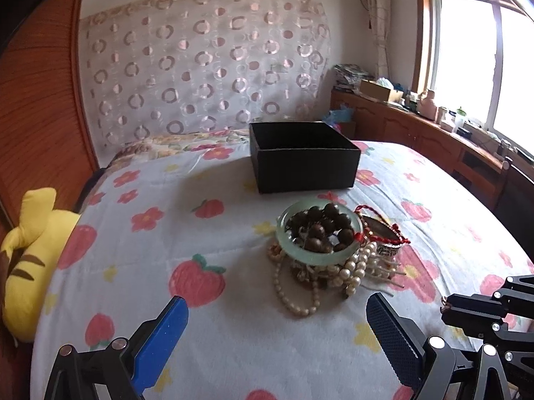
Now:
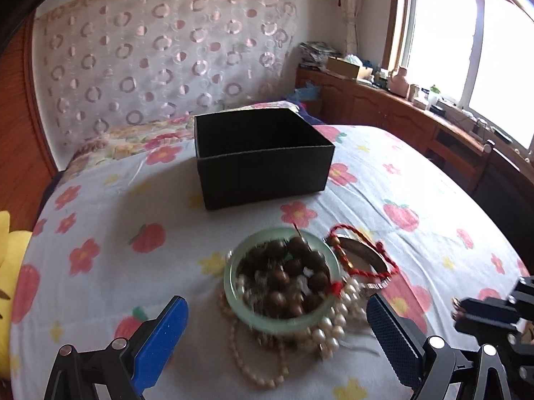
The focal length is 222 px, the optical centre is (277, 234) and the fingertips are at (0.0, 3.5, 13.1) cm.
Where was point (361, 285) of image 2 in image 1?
[379, 246]
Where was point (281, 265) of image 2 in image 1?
[319, 222]
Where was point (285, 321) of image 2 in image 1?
[321, 254]
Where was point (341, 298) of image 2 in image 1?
[363, 251]
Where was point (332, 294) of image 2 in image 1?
[355, 240]
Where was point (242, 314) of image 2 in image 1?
[288, 251]
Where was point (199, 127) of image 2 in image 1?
[253, 133]
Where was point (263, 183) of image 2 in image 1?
[305, 175]
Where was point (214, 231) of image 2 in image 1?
[265, 207]
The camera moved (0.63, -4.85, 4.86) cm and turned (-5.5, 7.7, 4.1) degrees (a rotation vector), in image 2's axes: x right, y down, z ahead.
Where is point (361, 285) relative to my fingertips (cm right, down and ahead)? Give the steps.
Same point in image 1: (379, 246)
Lens distortion: small
Without the rotation = (379, 246) rotated by (5.5, -7.7, -4.1) degrees = (345, 219)
Parallax in y = 219 - 285 = -66 px
Pixels from centre = 219 - 234 = -15 px
Depth = (focal length * move down - pixels from centre * move ahead) / parallax = (222 * (-4.85) - (-15) * 4.86) / (-66) = (-1076.7 - (-72.9)) / (-66) = -1003.8 / (-66) = 15.2 cm
Right of the camera ~ 6.2 cm
Down from the camera ~ 3.8 cm
From the fingertips = (right, down, depth) - fingertips = (6.2, 3.8, 15.2) - (0.0, 3.5, 13.1) = (6.2, 0.3, 2.1) cm
Would closing now pinch that exact spot? no
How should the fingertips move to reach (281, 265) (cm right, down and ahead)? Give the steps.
Same point in image 1: (319, 222)
Lens distortion: small
Without the rotation = (319, 222) rotated by (5.5, -7.7, -4.1) degrees = (287, 199)
Parallax in y = 199 - 265 = -66 px
Pixels from centre = 199 - 234 = -35 px
Depth = (focal length * move down - pixels from centre * move ahead) / parallax = (222 * (-4.85) - (-35) * 4.86) / (-66) = (-1076.7 - (-170.1)) / (-66) = -906.6 / (-66) = 13.7 cm
Right of the camera = (x - centre x) * depth / focal length = (281 - 277) * 13.7 / 222 = 0.2 cm
Down from the camera = (y - centre y) * depth / focal length = (265 - 234) * 13.7 / 222 = 1.9 cm
From the fingertips = (right, down, depth) - fingertips = (0.2, 1.9, 13.7) - (0.0, 3.5, 13.1) = (0.2, -1.6, 0.6) cm
Would closing now pinch that exact spot? maybe
